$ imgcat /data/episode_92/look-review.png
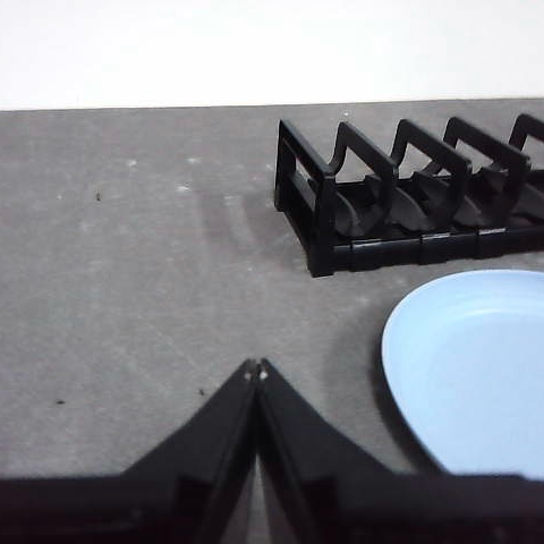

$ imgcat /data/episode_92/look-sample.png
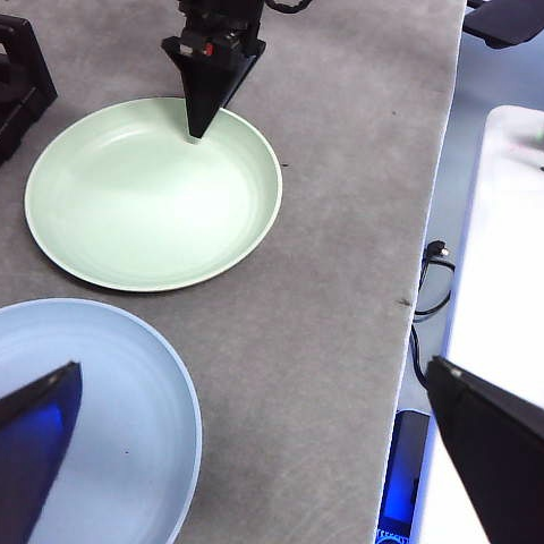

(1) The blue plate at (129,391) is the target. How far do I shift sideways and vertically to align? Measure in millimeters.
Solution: left 82 mm, then down 119 mm
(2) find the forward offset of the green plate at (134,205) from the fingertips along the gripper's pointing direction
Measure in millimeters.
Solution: about 300 mm
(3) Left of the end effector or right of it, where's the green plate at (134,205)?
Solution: left
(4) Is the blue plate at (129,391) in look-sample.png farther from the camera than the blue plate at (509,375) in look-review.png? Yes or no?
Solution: yes
